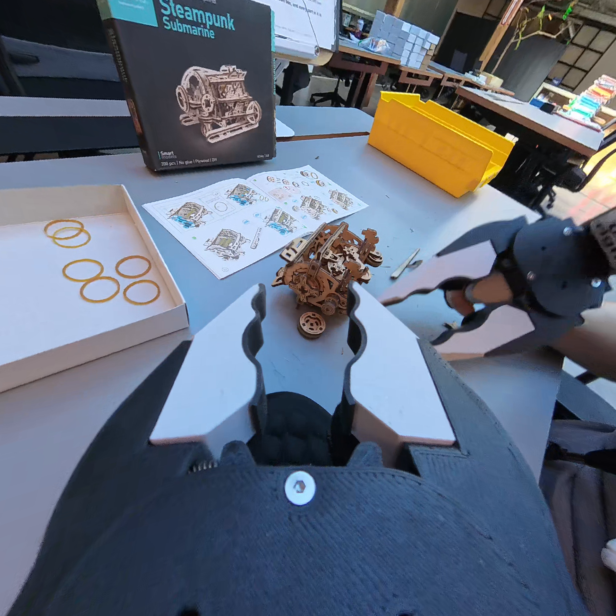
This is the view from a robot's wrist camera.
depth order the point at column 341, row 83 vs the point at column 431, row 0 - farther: the point at column 431, row 0
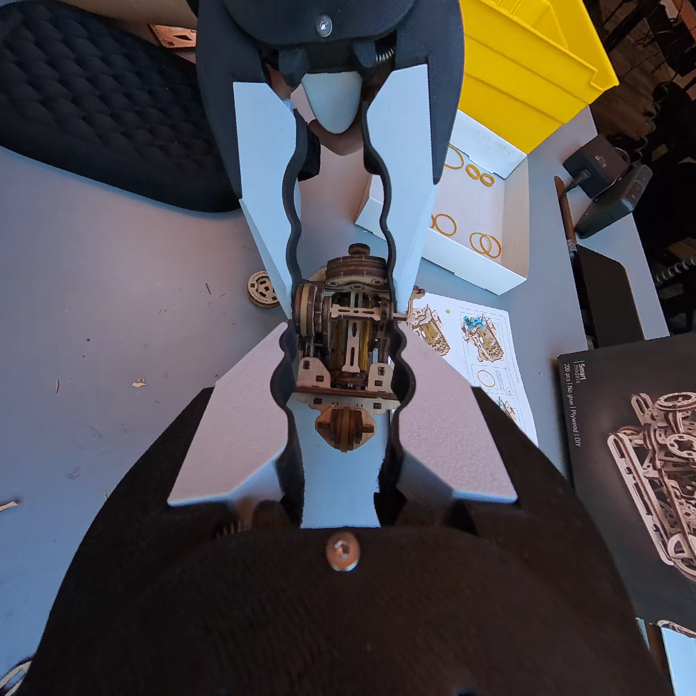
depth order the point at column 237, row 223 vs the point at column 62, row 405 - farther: the point at column 237, row 223
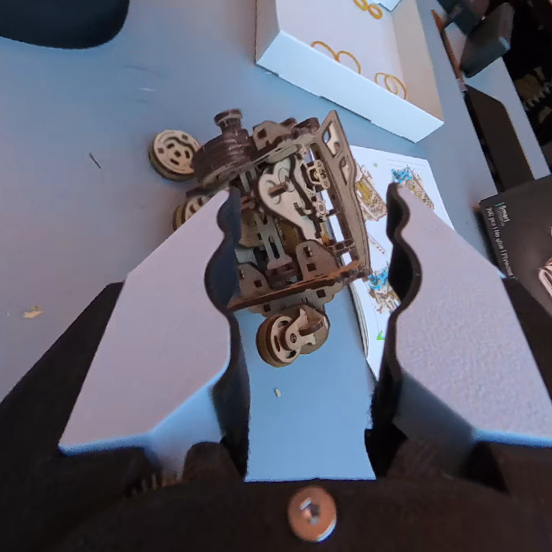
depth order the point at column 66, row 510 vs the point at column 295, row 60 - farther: the point at column 295, row 60
